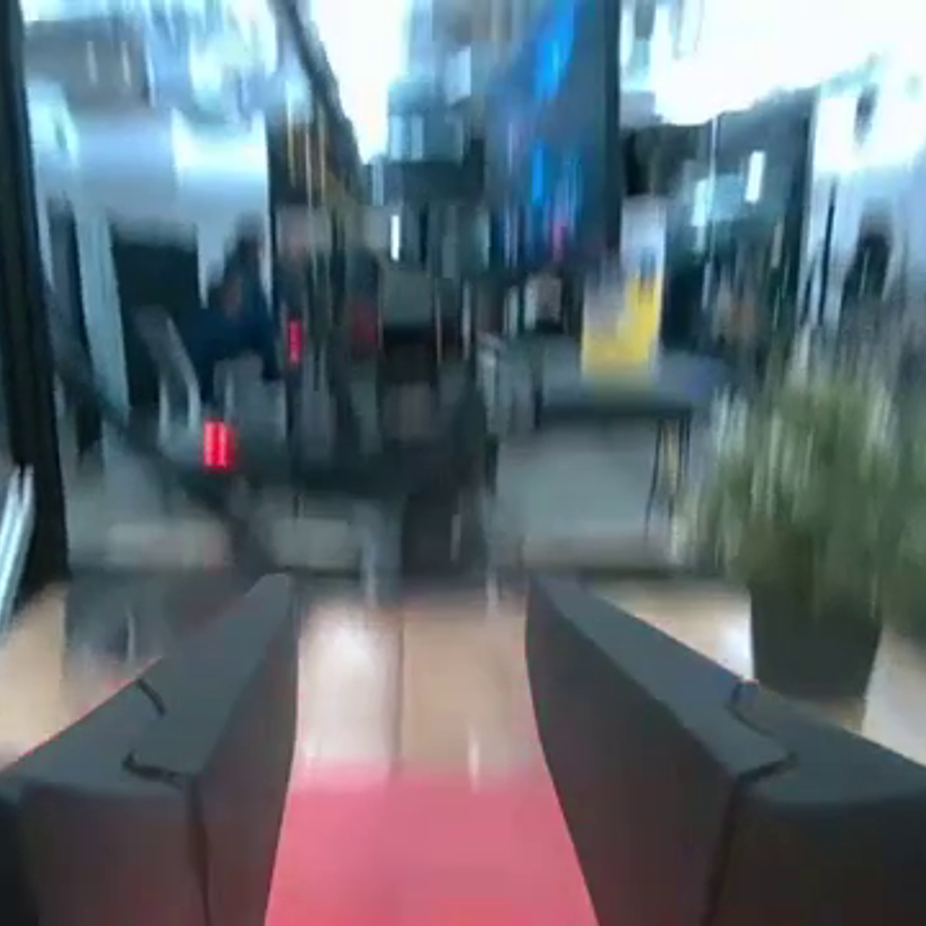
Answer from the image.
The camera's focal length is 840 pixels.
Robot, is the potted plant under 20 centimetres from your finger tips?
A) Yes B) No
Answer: B) No
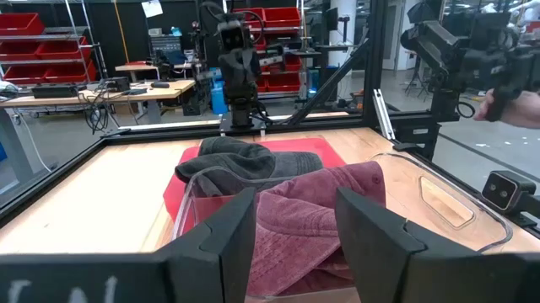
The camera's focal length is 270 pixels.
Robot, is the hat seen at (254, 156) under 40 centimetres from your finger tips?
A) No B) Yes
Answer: B) Yes
